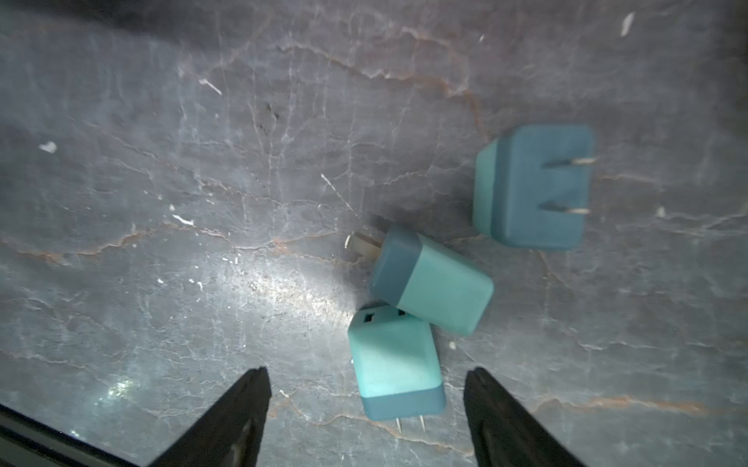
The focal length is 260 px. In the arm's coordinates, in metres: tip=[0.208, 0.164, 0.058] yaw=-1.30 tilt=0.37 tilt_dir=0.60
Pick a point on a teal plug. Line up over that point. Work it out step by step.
Teal plug: at (390, 339)
Spot straight below the gripper: (376, 338)
Gap right in the picture ~ 0.006 m
Gap up in the picture ~ 0.000 m
Picture right, in the arm's axes = (cos(yaw), sin(yaw)) = (cos(-1.30), sin(-1.30)) = (0.267, -0.964)
Picture up, in the arm's axes = (-sin(yaw), cos(yaw)) = (0.964, 0.267)
Move = gap right * picture right + gap up * picture up = 0.006 * (0.267, -0.964) + 0.000 * (0.964, 0.267) = (0.002, -0.006) m
New position = tip + move = (0.208, 0.164) + (0.002, -0.006) = (0.210, 0.158) m
Length of the move = sqrt(0.002**2 + (-0.006)**2) = 0.006 m
Already lined up (within 0.02 m)? 0.006 < 0.02, so yes
